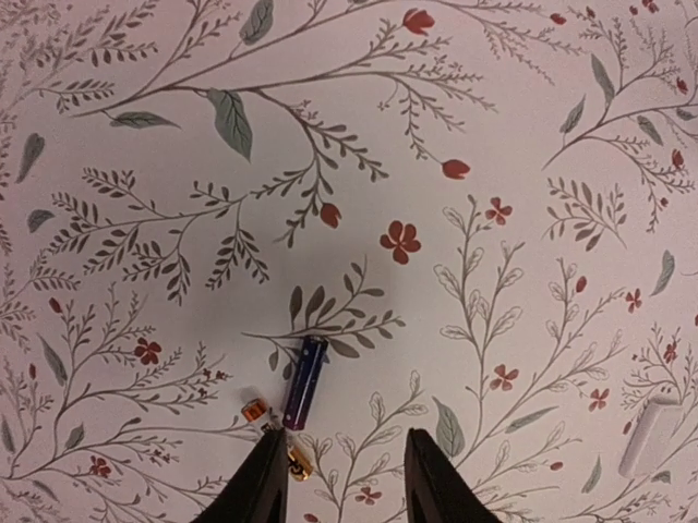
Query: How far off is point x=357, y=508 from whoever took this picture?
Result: Estimated at 0.157 m.
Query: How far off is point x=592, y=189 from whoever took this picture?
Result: Estimated at 0.151 m.
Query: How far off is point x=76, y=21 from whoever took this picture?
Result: Estimated at 0.152 m.
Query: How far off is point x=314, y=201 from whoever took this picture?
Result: Estimated at 0.153 m.
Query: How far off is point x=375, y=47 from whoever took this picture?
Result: Estimated at 0.151 m.
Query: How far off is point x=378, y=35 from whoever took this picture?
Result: Estimated at 0.150 m.
